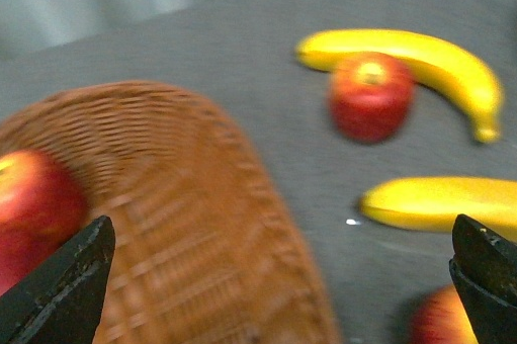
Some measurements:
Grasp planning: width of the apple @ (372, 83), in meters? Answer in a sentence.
The width across the apple @ (372, 83) works out to 0.062 meters.
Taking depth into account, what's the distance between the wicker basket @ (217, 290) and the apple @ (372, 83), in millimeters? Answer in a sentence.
The direct distance between the wicker basket @ (217, 290) and the apple @ (372, 83) works out to 190 millimeters.
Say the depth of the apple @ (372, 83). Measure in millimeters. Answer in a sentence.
From where the picture was taken, the apple @ (372, 83) is about 309 millimeters away.
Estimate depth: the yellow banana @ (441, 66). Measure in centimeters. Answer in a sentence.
The yellow banana @ (441, 66) appears at a camera distance of 35.3 centimeters.
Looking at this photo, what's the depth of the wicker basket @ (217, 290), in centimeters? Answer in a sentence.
The camera is separated from the wicker basket @ (217, 290) by 26.8 centimeters.
